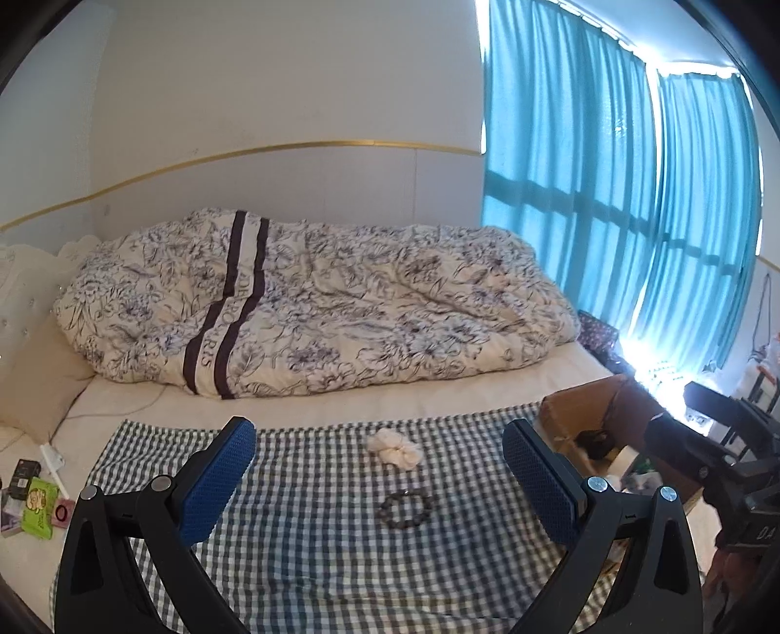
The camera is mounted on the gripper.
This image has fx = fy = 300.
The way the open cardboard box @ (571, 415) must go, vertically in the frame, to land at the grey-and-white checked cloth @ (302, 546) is down.
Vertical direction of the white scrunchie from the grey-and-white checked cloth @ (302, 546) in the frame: up
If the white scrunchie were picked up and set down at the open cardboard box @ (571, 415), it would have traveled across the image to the right.
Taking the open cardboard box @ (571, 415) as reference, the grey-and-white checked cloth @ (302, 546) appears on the left side in the photo.
